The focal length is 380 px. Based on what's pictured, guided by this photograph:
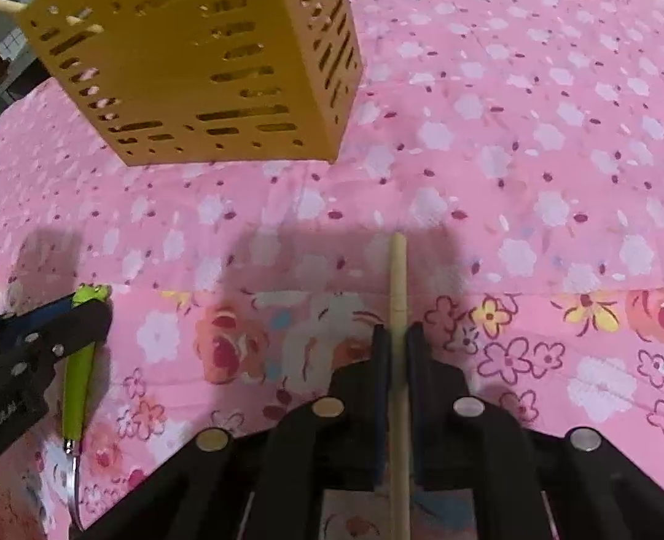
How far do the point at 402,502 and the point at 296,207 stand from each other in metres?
0.12

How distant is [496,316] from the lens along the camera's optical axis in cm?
12.4

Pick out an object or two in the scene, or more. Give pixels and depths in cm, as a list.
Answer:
- wooden chopstick (398, 287): 13.1 cm
- pink floral cloth (579, 140): 14.1 cm
- holder (210, 35): 11.9 cm

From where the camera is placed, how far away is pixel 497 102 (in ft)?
0.53

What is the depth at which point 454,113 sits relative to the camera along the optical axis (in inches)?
6.45

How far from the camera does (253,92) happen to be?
14.5cm

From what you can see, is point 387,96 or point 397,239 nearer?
point 397,239

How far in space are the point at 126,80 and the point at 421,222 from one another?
6.06 inches

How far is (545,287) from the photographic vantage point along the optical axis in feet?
0.40

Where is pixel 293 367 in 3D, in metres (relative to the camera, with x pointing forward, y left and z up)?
(0.137, 0.015, -0.036)

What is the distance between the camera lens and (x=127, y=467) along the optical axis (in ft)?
0.45

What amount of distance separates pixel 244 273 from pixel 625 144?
18.8cm

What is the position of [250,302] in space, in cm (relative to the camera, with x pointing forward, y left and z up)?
(15.2, 3.4, -1.3)

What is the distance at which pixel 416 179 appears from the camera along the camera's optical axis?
0.15 metres

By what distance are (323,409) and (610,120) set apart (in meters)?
0.18

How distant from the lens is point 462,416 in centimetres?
7.5

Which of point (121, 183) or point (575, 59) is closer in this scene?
point (575, 59)

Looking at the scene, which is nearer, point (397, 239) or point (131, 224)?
point (397, 239)
